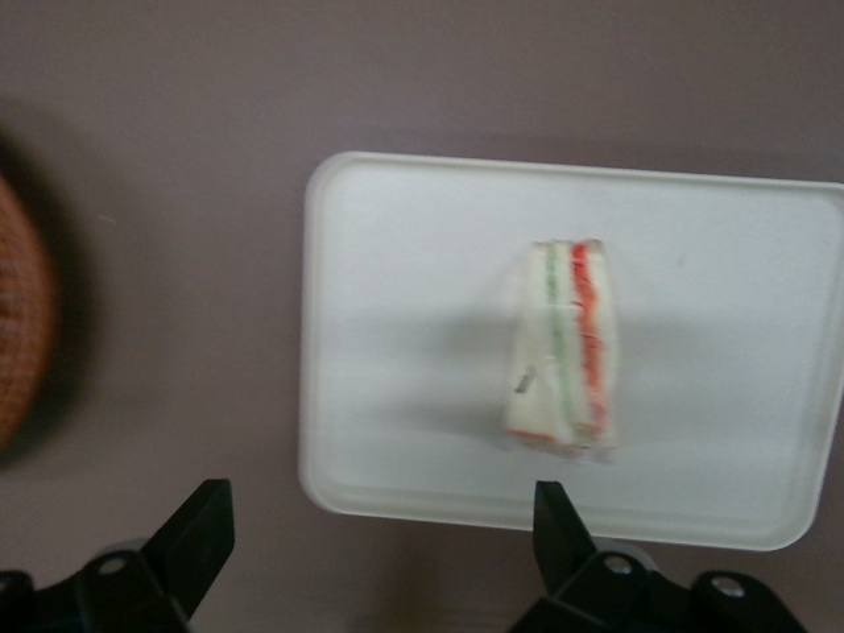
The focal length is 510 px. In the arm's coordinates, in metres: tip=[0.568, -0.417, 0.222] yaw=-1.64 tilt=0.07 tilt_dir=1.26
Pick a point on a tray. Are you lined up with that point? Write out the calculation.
Tray: pixel (396, 331)
Spot straight below the gripper: (426, 353)
Error right in the picture ≈ -0.021 m
Error up in the picture ≈ 0.016 m
Picture right, in the arm's axes = (cos(yaw), sin(yaw)) = (cos(-1.64), sin(-1.64)) = (-0.069, -0.998)
Picture up, in the arm's axes = (-sin(yaw), cos(yaw)) = (0.998, -0.069)
Move = error right × picture right + error up × picture up = -0.021 × (-0.069, -0.998) + 0.016 × (0.998, -0.069) = (0.017, 0.020) m
Target = tip + move = (0.568, -0.417) + (0.017, 0.020) = (0.585, -0.397) m
Length of the move = √(0.017² + 0.020²) = 0.026 m
Lined up (within 0.02 m)? 0.026 ≥ 0.02, so no
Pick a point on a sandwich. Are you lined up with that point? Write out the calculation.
Sandwich: pixel (563, 351)
Spot straight below the gripper: (426, 353)
Error right in the picture ≈ 0.094 m
Error up in the picture ≈ 0.005 m
Picture right, in the arm's axes = (cos(yaw), sin(yaw)) = (cos(-1.64), sin(-1.64)) = (-0.069, -0.998)
Picture up, in the arm's axes = (-sin(yaw), cos(yaw)) = (0.998, -0.069)
Move = error right × picture right + error up × picture up = 0.094 × (-0.069, -0.998) + 0.005 × (0.998, -0.069) = (-0.001, -0.094) m
Target = tip + move = (0.568, -0.417) + (-0.001, -0.094) = (0.567, -0.511) m
Length of the move = √((-0.001)² + (-0.094)²) = 0.094 m
Lined up (within 0.02 m)? 0.094 ≥ 0.02, so no
